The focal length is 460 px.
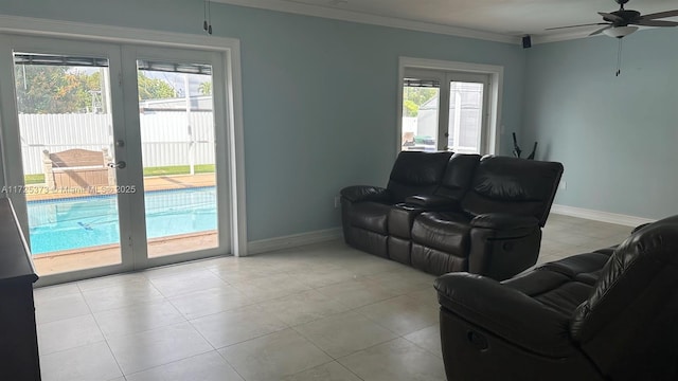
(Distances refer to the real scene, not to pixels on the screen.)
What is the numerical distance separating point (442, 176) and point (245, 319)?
253 centimetres

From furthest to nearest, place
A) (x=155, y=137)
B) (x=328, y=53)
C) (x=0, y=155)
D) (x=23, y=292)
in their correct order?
(x=328, y=53) → (x=155, y=137) → (x=0, y=155) → (x=23, y=292)

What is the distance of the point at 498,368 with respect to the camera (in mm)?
1911

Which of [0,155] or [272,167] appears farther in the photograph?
[272,167]

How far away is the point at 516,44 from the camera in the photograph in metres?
6.75

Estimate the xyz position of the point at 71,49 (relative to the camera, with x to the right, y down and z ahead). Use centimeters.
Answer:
(-215, -114, 372)

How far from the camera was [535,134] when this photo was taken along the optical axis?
22.9 ft

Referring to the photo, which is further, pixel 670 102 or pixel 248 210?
pixel 670 102

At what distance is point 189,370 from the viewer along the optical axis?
2486 mm

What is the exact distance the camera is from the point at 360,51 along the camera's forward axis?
17.0ft

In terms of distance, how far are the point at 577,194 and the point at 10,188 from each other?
6606 millimetres

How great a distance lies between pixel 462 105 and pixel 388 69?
1.67 metres

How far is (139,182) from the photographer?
13.6ft

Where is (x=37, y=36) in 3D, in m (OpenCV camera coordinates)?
(-2.33, -1.19, 3.57)

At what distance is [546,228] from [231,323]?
4.34 m

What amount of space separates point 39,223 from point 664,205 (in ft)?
22.0

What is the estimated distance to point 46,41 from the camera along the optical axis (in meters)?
3.62

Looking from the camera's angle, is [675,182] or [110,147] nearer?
[110,147]

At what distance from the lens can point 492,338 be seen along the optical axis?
6.26 feet

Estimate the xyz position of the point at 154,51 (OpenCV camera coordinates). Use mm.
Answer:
(-1637, -1233, 4086)

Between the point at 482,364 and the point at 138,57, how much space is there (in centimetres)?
366

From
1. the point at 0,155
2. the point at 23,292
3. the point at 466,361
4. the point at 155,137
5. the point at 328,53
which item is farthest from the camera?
the point at 328,53

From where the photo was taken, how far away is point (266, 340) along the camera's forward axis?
2.85m
